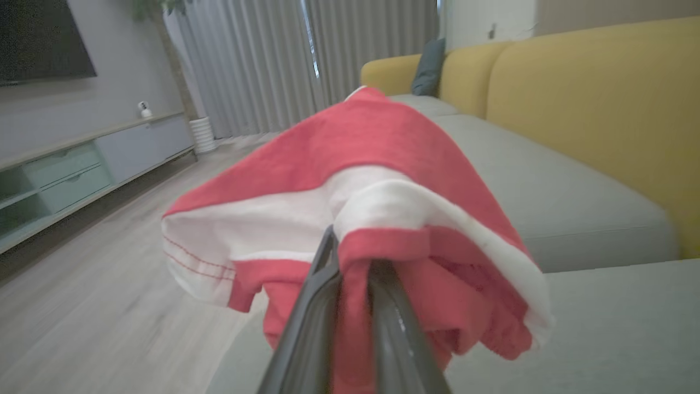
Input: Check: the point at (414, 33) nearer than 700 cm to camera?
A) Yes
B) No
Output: A)
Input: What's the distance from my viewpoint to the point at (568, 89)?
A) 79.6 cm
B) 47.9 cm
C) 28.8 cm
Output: A)
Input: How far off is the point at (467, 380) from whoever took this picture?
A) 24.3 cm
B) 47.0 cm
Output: A)
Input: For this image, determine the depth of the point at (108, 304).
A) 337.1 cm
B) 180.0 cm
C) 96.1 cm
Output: C)
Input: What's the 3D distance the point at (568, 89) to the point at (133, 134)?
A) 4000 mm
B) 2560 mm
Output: B)
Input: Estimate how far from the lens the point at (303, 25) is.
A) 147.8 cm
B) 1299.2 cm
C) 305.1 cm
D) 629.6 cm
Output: C)
